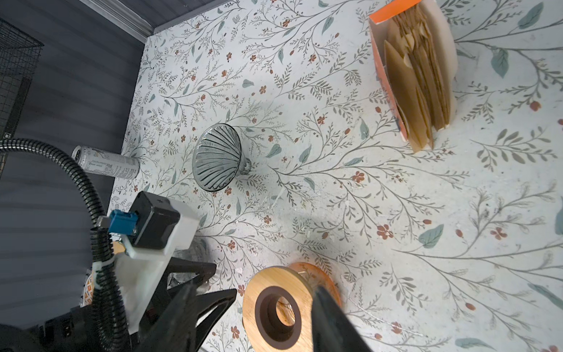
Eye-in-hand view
- Of point <243, 64> and point <360, 94>, which sits deeper in the scene?
- point <243, 64>
- How far into the scene is point <214, 336>, counting from the camera?
- 443 mm
- What's the depth to point <54, 16>?
- 554 mm
- farther from camera: point <268, 221> or point <498, 254>?
- point <268, 221>
- Tell me the distance from the viewpoint to point <327, 340>.
- 83 mm
- Give an estimate of the distance between point <360, 94> and point <498, 254>.
- 242 mm
